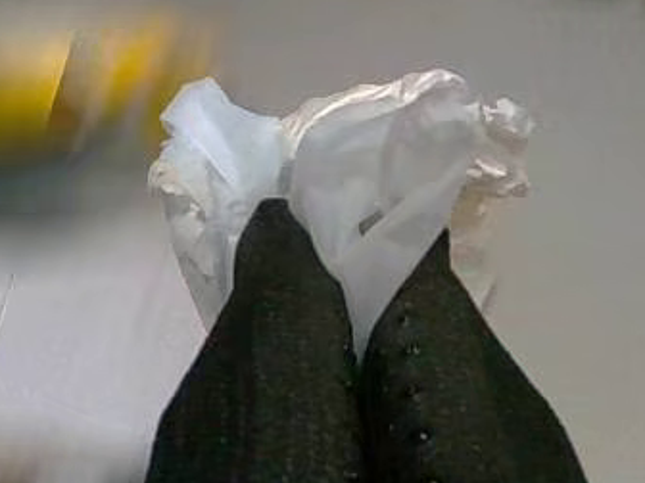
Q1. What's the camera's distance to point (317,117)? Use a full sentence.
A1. The distance from the camera to point (317,117) comes out to 10.5 cm.

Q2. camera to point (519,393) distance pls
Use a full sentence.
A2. In camera coordinates, point (519,393) has a depth of 6.5 cm.

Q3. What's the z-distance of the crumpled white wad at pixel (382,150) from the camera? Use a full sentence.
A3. Looking through the camera, the crumpled white wad at pixel (382,150) is about 9.1 cm away.

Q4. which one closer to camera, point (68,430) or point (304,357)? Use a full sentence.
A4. When point (68,430) and point (304,357) are compared by distance to the camera, the closer is point (304,357).

